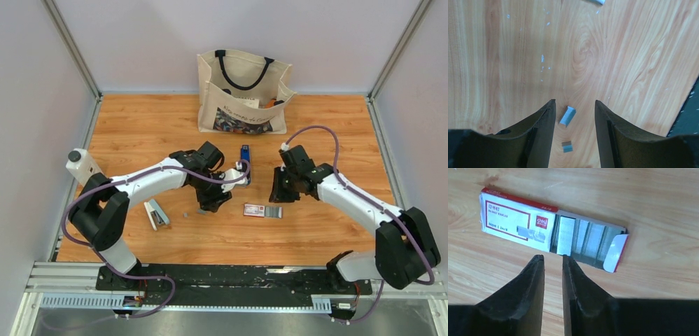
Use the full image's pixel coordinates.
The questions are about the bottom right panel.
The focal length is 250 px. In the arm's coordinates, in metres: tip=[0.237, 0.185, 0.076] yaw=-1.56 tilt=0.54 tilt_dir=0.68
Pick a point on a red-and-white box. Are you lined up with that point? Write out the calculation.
Red-and-white box: pixel (519, 220)
Spot straight below the gripper: (569, 224)
Offset right in the picture ≈ -0.043 m
Offset up in the picture ≈ -0.002 m
Picture right, in the arm's axes = (cos(yaw), sin(yaw)) = (cos(-1.56), sin(-1.56)) = (0.011, -1.000)
Picture up, in the arm's axes = (-sin(yaw), cos(yaw)) = (1.000, 0.011)
Move = offset right × picture right + offset up × picture up = -0.043 × (0.011, -1.000) + (-0.002) × (1.000, 0.011) = (-0.002, 0.043) m
Target = tip + move = (0.237, 0.185) + (-0.002, 0.043) = (0.235, 0.228) m
Length of the move = √((-0.002)² + 0.043²) = 0.043 m
Lined up (within 0.02 m)? 0.043 ≥ 0.02, so no
